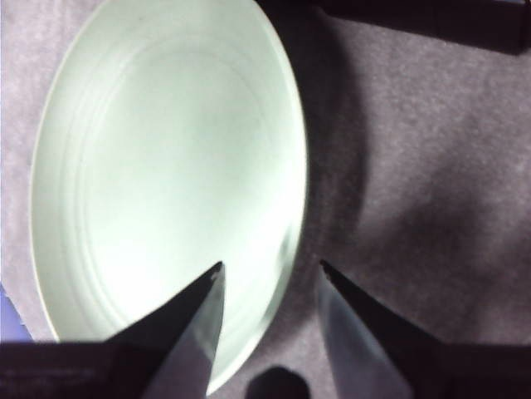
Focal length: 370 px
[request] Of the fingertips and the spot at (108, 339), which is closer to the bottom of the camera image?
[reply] The spot at (108, 339) is nearer the bottom of the camera image than the fingertips.
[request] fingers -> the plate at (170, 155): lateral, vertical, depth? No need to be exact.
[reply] Estimate: 55 mm left, 20 mm up and 85 mm forward.
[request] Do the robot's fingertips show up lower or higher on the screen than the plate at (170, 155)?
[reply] In the picture, the robot's fingertips appear lower than the plate at (170, 155).
